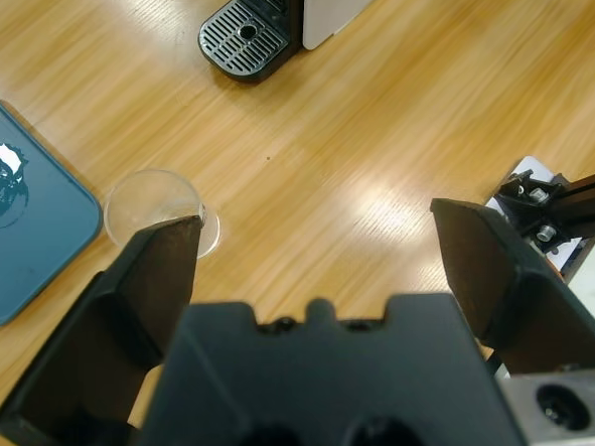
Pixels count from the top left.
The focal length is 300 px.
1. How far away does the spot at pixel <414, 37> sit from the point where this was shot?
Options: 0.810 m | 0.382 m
0.382 m
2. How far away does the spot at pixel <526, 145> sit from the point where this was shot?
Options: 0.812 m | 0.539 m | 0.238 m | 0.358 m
0.358 m
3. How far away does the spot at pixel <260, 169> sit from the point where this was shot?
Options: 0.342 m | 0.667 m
0.342 m
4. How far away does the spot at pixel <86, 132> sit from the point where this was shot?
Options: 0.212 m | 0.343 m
0.343 m
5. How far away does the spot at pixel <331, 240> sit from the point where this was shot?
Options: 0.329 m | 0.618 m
0.329 m
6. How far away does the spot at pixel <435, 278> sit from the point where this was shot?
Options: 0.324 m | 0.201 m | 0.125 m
0.324 m
